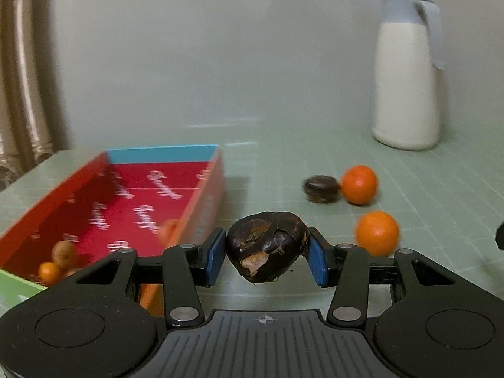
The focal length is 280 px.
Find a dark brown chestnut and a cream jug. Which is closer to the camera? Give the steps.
Dark brown chestnut: at (268, 245), depth ≈ 12.2 cm
Cream jug: at (407, 74), depth ≈ 36.5 cm
Depths: 12.2 < 36.5
Closer: dark brown chestnut
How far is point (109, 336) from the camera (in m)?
0.046
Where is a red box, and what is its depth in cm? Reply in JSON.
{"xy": [136, 204], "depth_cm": 30.7}
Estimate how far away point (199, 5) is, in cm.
46.3
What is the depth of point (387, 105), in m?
0.408
